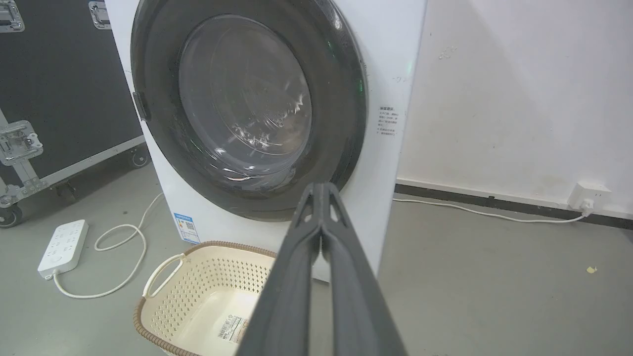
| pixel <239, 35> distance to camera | 43 centimetres |
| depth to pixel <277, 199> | 50 centimetres |
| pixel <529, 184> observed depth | 87 centimetres |
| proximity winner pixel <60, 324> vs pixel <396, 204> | pixel <60, 324> |
